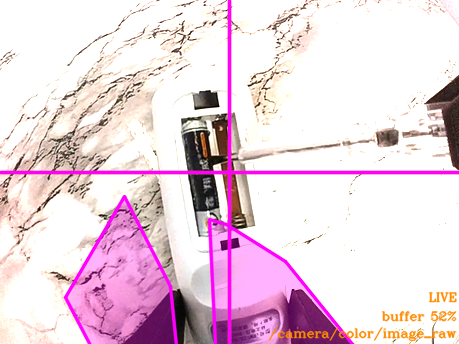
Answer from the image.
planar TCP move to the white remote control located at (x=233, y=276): left by 0.1 centimeters, then up by 2.0 centimeters
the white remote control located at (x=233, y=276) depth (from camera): 8.2 centimeters
